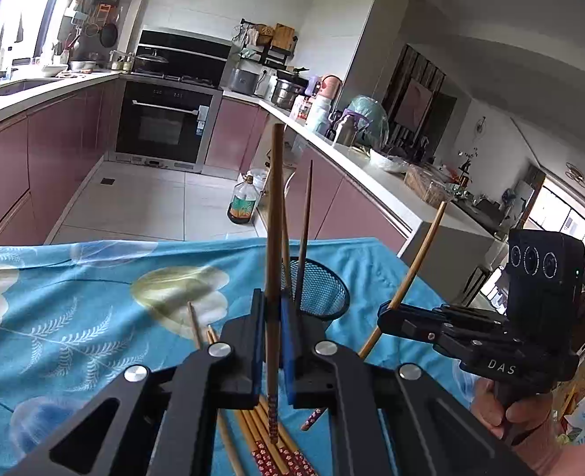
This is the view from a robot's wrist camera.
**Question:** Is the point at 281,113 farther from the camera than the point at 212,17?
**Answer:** no

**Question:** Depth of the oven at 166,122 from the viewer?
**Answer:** 1.93 m

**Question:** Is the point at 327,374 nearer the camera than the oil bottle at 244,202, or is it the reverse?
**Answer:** the point at 327,374

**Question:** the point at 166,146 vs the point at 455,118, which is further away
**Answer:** the point at 455,118

